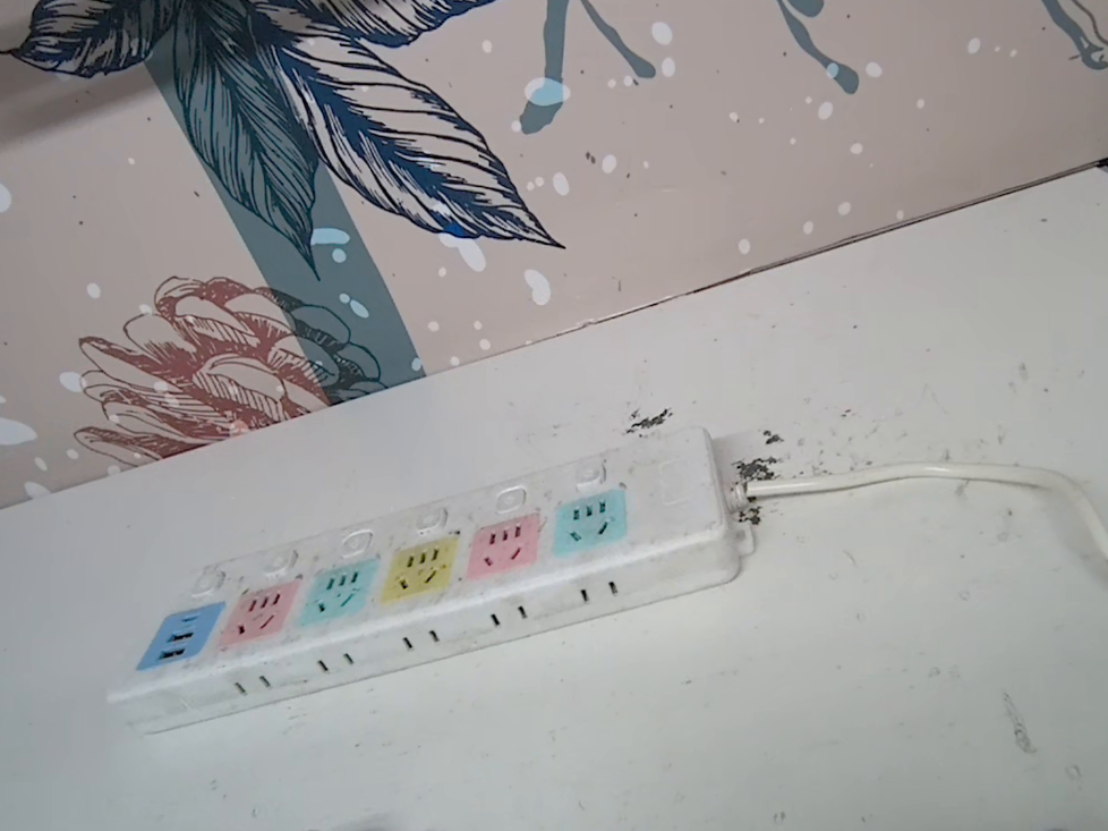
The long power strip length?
About 0.290 m.

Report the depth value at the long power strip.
About 0.339 m.

